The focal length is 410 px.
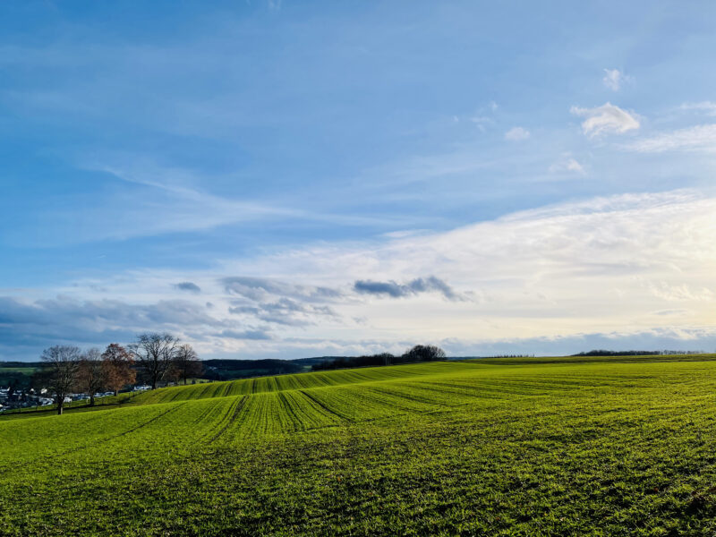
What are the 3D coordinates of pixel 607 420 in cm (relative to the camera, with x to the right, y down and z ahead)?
(1553, 945, 2564)

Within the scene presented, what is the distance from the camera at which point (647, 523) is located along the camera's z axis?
1245 centimetres

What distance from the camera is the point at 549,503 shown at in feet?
48.2

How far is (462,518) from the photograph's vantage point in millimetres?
14664

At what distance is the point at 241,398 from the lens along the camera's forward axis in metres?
71.7

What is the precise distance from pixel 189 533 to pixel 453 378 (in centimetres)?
6370

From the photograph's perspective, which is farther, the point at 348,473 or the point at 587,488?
the point at 348,473

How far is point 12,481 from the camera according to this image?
26.6 meters

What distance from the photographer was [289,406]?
189 feet

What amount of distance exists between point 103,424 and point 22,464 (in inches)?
827

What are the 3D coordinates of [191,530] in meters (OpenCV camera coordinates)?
(-6.85, 10.75, 16.89)

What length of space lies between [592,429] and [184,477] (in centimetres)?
2395

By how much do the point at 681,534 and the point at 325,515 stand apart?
11899mm

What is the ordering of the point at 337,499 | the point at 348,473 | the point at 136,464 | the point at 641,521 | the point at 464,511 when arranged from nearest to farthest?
the point at 641,521
the point at 464,511
the point at 337,499
the point at 348,473
the point at 136,464

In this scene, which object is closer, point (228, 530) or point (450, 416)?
point (228, 530)

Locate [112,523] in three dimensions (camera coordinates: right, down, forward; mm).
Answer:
(-11029, 11430, 18469)

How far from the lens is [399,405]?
152 ft

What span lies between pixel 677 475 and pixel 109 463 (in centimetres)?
3372

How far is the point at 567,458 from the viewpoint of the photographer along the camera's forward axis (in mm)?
18953

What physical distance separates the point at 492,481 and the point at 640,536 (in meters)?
6.29

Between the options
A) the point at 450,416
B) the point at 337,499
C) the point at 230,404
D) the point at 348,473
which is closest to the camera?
the point at 337,499

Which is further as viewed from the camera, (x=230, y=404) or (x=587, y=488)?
(x=230, y=404)

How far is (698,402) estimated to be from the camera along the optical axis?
28.3 meters
